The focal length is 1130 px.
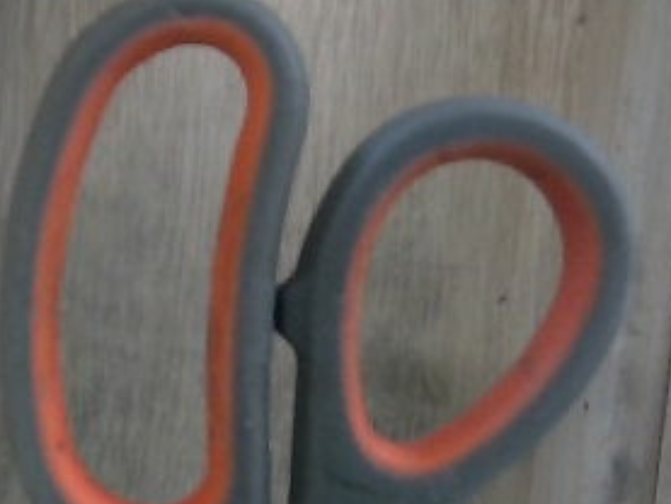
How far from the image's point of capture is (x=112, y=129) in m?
0.24

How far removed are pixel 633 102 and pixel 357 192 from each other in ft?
0.38

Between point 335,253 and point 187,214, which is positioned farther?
point 187,214

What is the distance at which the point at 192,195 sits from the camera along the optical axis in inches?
9.52

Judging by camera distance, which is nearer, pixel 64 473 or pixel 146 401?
pixel 64 473

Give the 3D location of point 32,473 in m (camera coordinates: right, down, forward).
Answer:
(-0.037, 0.027, 0.134)

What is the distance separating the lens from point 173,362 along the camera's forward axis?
24.1 cm

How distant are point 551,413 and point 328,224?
0.04m

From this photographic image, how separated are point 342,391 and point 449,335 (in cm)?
11.7

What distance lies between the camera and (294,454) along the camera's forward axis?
0.14m

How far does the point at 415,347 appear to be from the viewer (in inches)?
9.91

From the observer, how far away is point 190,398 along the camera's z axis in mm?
242

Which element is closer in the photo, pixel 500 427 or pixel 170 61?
pixel 500 427

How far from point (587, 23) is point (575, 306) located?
5.01 inches

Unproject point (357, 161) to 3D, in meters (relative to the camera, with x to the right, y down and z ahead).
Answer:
(0.003, -0.011, 0.142)

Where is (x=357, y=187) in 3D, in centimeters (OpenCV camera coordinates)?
(0.3, -0.8, 14.0)

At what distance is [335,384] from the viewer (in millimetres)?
138

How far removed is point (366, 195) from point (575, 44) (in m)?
0.14

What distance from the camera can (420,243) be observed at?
0.25m

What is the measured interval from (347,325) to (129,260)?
11.0 cm

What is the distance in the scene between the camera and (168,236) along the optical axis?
0.24m
